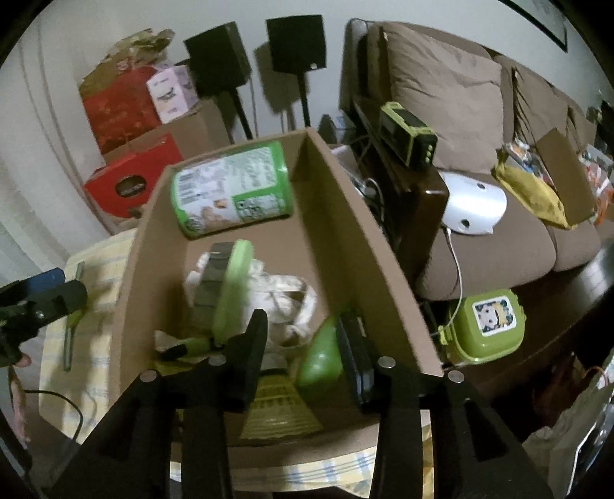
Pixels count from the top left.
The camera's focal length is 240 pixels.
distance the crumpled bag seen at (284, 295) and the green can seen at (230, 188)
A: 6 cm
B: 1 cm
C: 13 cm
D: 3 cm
C
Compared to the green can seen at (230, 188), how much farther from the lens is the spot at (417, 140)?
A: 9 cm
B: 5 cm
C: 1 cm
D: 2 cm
A
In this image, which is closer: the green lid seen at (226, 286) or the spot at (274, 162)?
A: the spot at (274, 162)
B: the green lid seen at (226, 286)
B
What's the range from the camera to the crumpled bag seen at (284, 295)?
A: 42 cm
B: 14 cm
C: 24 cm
C
